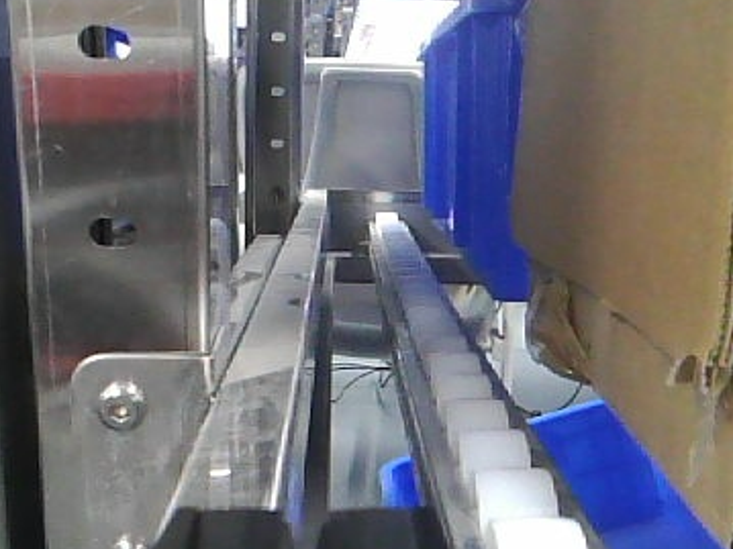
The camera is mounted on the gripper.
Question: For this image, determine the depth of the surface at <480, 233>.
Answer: About 76.0 centimeters

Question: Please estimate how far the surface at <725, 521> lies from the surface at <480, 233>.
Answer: About 51.6 centimeters

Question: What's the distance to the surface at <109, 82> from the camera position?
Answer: About 24.8 centimeters

